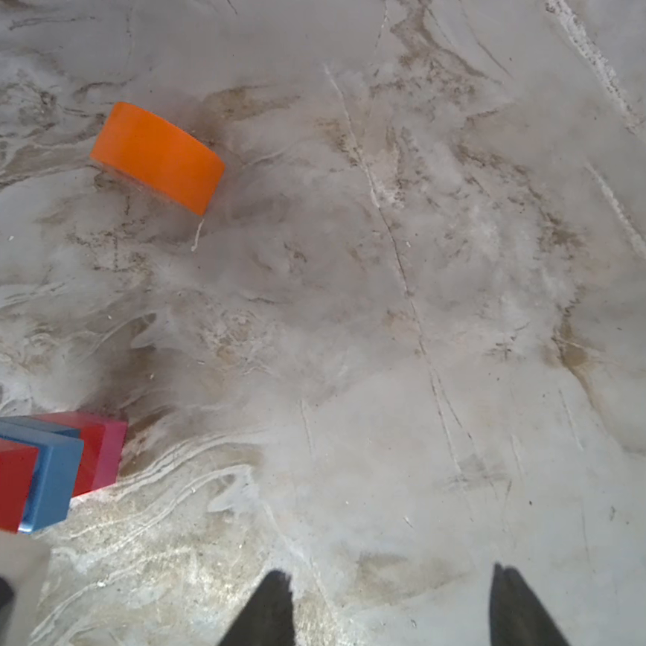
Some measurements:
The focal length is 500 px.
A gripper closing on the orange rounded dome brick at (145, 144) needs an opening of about 1.2 inches.
